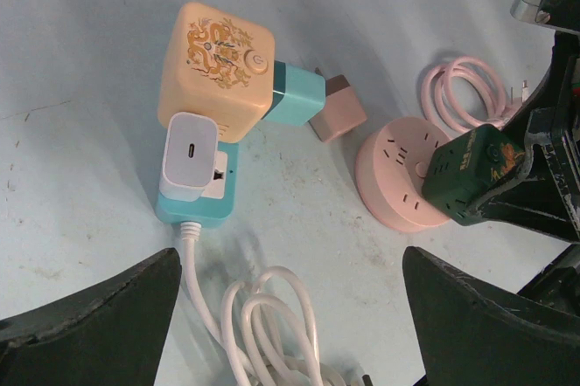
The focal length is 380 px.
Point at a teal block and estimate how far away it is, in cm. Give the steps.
Pixel: (298, 102)
Endpoints: (290, 124), (302, 69)
Span in pixels = sqrt((302 - 290)^2 + (124 - 69)^2) = 56 px
True span: about 4.0 cm
Depth = focal length * true span / span in pixels = 380 * 4.0 / 56 = 27.1 cm
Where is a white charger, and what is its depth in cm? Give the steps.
Pixel: (187, 169)
Endpoints: (164, 153), (214, 161)
Span in pixels = sqrt((214 - 164)^2 + (161 - 153)^2) = 51 px
True span: about 2.7 cm
Depth = focal length * true span / span in pixels = 380 * 2.7 / 51 = 20.1 cm
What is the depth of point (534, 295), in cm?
39.0
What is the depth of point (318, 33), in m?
0.351
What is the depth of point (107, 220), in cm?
24.9
